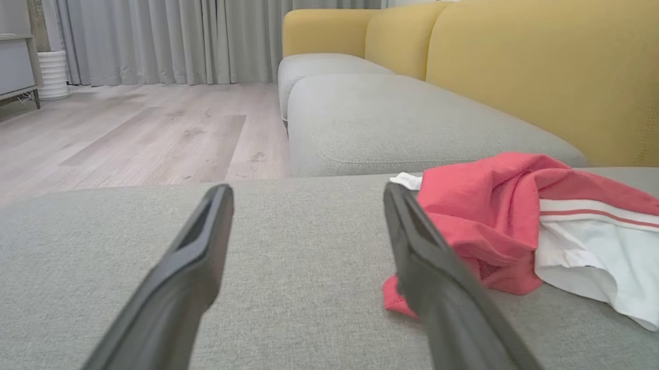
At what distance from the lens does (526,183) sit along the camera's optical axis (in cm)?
30.4

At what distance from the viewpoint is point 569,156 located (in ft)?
2.535

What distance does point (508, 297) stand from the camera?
289mm

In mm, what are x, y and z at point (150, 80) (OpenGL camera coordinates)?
(-1709, 995, -3528)

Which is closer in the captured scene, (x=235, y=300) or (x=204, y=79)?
(x=235, y=300)

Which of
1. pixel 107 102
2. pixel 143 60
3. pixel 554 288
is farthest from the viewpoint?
pixel 143 60

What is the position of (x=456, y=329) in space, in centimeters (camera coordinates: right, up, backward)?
(2.2, -2.5, -6.9)

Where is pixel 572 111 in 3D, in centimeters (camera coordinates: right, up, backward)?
(53.8, 16.4, -87.0)

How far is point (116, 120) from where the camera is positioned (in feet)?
7.423

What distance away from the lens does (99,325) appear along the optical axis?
0.832 ft

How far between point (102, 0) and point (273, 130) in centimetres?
244.4

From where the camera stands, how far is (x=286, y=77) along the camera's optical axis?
1875mm

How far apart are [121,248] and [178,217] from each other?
68 millimetres

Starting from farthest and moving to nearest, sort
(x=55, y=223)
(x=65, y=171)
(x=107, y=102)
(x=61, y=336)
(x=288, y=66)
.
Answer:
(x=107, y=102)
(x=288, y=66)
(x=65, y=171)
(x=55, y=223)
(x=61, y=336)

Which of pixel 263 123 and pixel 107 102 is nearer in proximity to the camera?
pixel 263 123

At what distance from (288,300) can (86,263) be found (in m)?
0.182

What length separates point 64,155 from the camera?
165.0cm

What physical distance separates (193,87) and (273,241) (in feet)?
10.993

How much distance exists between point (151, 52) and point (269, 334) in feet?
12.527

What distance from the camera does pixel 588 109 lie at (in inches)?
32.62

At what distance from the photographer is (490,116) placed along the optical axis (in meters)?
0.943

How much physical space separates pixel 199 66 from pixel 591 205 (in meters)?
3.720

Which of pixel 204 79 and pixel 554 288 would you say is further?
pixel 204 79
